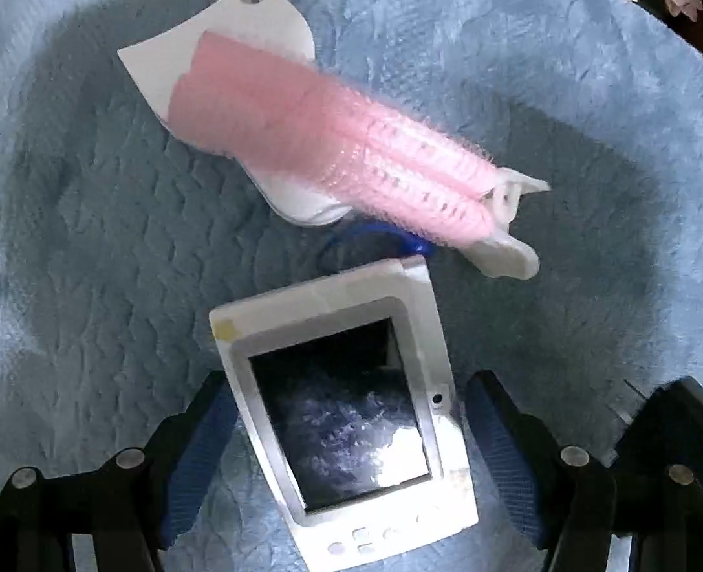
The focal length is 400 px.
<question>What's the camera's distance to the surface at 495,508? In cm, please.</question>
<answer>It's 12.6 cm away.</answer>
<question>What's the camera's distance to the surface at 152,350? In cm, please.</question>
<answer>It's 11.4 cm away.</answer>
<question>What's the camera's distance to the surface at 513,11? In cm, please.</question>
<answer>It's 12.6 cm away.</answer>
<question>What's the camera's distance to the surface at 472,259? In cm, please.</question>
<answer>It's 11.7 cm away.</answer>
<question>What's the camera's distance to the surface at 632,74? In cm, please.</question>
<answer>It's 13.2 cm away.</answer>
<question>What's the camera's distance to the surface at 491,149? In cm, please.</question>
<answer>It's 12.5 cm away.</answer>
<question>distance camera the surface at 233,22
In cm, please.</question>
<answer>Its depth is about 9.8 cm.</answer>
